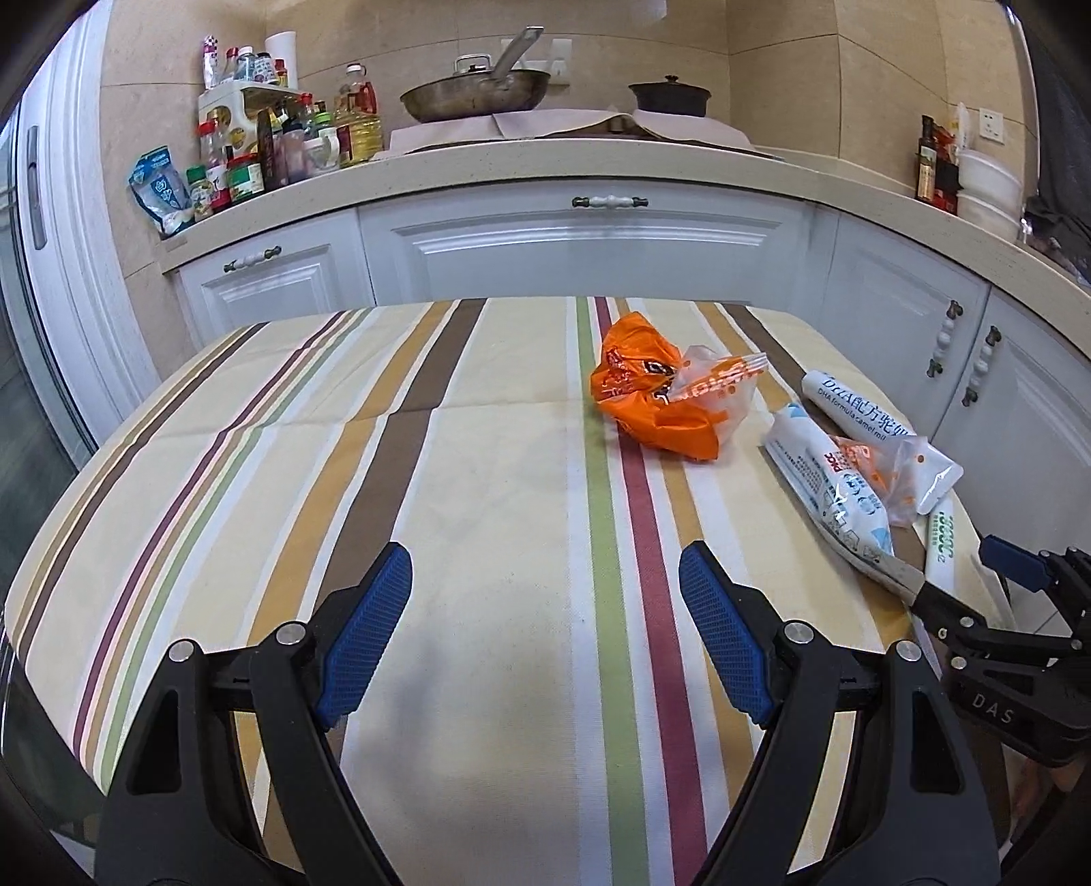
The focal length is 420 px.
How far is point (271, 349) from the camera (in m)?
0.390
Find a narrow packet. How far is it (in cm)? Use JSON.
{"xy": [858, 416], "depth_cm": 21.4}
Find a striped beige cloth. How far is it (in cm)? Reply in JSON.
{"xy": [543, 727], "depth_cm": 12.3}
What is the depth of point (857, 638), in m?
0.131
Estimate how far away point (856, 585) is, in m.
0.151
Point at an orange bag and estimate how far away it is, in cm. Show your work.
Location: (631, 382)
Edge pixels: (602, 344), (718, 453)
Span in pixels = sqrt((718 - 602)**2 + (453 - 344)**2) = 159 px
Physical span ~ 9.0 cm
Distance = focal length * physical span / span in pixels = 420 * 9.0 / 159 = 23.8 cm
